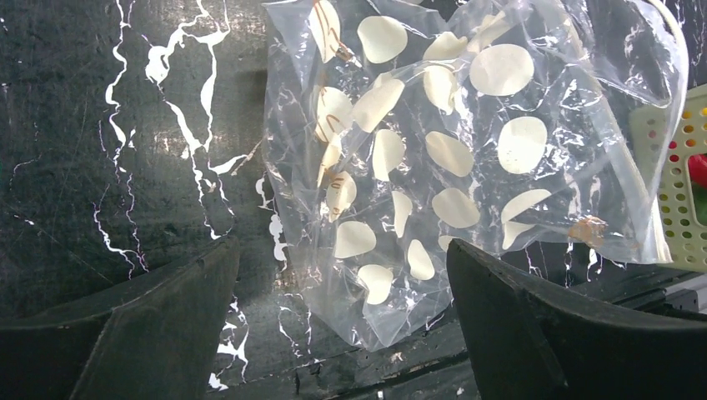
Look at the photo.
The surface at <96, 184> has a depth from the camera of 18.0 centimetres.
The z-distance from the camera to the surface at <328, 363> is 24.2 centimetres.
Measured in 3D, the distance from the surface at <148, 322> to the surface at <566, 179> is 20.3 centimetres.
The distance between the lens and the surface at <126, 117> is 18.6 centimetres.
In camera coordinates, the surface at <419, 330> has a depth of 27.9 centimetres.
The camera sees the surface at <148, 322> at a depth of 8.3 centimetres.
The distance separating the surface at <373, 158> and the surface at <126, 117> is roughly 13.1 centimetres.
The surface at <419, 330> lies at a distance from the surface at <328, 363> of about 7.9 centimetres.
